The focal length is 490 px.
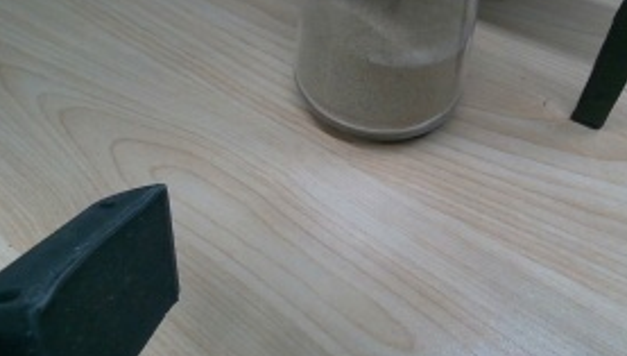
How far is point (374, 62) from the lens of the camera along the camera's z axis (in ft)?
0.44

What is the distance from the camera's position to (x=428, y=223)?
134mm

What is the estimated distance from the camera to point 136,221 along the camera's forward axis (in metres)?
0.08

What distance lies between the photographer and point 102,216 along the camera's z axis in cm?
7.5

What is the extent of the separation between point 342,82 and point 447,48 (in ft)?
0.10

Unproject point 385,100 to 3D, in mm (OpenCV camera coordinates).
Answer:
(21, -22, 140)

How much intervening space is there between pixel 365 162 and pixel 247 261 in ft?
0.16

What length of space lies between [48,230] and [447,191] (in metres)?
0.11

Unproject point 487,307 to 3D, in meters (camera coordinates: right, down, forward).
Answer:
(0.042, 0.031, 0.116)

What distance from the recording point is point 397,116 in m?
0.14

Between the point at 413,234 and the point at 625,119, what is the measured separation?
0.10m

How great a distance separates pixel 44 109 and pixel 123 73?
2.8 centimetres

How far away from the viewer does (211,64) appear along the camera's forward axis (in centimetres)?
18.3

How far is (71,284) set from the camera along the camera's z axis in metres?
0.06

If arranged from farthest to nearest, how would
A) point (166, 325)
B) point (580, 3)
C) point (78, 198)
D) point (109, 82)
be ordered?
point (580, 3) > point (109, 82) > point (78, 198) > point (166, 325)

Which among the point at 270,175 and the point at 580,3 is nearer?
the point at 270,175

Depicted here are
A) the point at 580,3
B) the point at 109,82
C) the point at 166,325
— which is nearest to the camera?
the point at 166,325

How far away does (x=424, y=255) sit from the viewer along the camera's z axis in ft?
0.42

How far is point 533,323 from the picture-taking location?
113 mm

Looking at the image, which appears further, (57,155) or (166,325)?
(57,155)

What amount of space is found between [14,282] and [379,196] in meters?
0.10

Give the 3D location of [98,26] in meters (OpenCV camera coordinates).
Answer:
(-0.083, -0.059, 0.199)

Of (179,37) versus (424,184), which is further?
(179,37)
